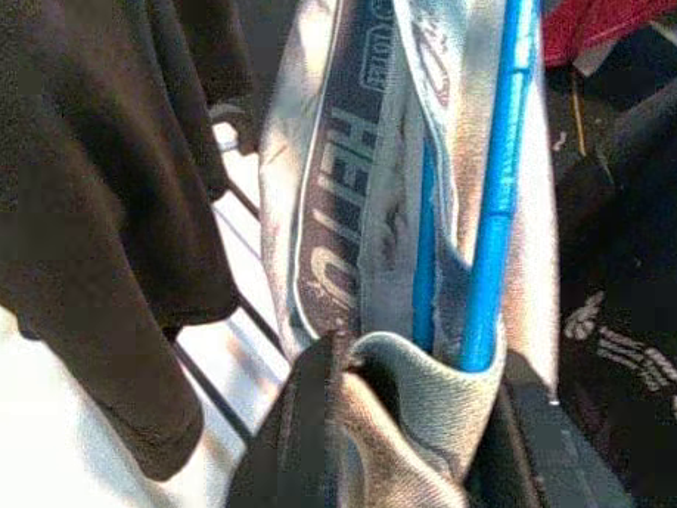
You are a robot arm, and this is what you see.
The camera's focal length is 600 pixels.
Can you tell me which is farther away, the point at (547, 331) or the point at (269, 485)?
The point at (547, 331).

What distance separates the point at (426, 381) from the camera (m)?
0.079 m.

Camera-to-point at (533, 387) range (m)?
0.079 m.

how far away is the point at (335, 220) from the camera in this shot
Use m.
0.151 m.

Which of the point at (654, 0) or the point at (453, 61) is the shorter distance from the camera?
The point at (453, 61).

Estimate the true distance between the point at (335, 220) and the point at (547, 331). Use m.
0.070 m.

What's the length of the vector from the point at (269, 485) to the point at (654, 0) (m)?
1.144 m.

